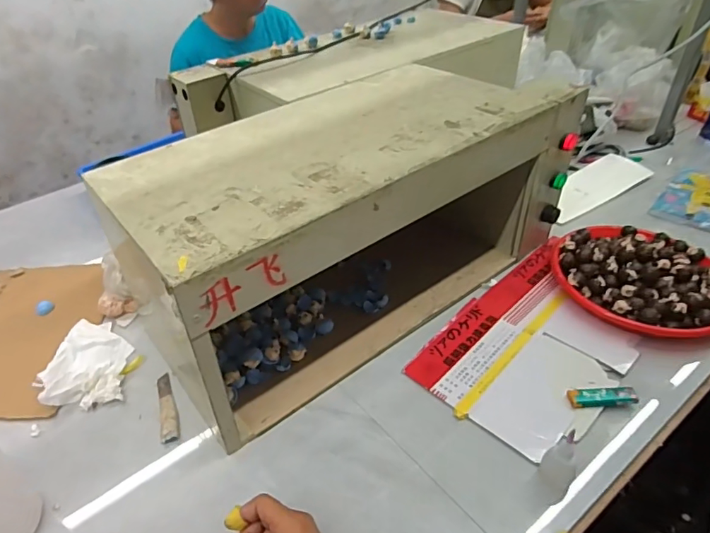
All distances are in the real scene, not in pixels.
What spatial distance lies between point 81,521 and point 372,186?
503mm

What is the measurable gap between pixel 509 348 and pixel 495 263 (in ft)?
0.598

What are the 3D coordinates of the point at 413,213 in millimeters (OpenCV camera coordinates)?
(71, -65, 607)

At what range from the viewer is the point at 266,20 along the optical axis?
4.439 feet

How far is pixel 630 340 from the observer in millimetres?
721

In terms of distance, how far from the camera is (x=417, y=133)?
65.1cm

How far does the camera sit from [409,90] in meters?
0.772

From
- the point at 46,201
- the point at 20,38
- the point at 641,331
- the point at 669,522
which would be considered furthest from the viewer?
the point at 20,38

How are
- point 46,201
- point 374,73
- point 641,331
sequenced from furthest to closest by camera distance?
1. point 46,201
2. point 374,73
3. point 641,331

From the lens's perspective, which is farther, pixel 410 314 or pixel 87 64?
pixel 87 64

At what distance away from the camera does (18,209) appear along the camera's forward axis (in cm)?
106.4

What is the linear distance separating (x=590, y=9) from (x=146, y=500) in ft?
4.913

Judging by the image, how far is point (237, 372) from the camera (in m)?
0.660

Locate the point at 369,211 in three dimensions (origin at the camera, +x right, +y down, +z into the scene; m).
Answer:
(0.016, -0.063, 0.557)

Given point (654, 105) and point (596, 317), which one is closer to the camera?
point (596, 317)

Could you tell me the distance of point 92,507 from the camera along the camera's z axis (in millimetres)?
548

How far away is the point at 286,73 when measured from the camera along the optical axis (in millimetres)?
855

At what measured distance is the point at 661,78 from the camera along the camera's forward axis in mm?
1121

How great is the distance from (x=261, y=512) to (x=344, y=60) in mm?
739

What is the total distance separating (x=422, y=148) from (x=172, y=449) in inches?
19.36

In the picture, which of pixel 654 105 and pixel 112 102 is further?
pixel 112 102

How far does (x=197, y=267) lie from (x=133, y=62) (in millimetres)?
1843

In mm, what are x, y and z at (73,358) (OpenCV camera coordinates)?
(-412, 134, 690)
